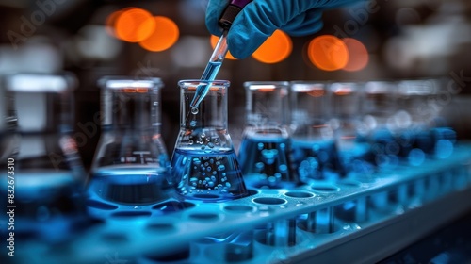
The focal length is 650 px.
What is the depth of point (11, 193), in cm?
33.2
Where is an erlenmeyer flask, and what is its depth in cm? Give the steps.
Position in the image: (129, 146)
Edge pixels: (125, 209), (133, 79)
Span in the image = sqrt((133 - 125)**2 + (209 - 79)**2) = 130 px
Actual span ~ 8.1 cm
Depth = focal length * actual span / span in the image = 650 * 8.1 / 130 = 40.5 cm
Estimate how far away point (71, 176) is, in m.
0.348
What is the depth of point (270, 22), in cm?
42.2
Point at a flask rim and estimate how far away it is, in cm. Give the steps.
Position in the image: (129, 82)
Edge pixels: (97, 82), (163, 83)
Span in the image = sqrt((163 - 97)**2 + (83 - 82)**2) = 66 px
Actual span ~ 4.1 cm
Depth = focal length * actual span / span in the image = 650 * 4.1 / 66 = 40.4 cm
